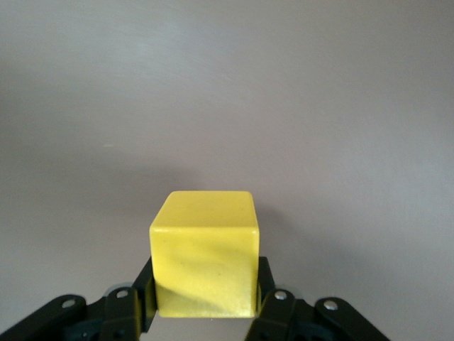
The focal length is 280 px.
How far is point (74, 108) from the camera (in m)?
0.228
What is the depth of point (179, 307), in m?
0.131
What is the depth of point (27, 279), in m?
0.249
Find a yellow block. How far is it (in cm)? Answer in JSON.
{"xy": [203, 231], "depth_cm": 12.2}
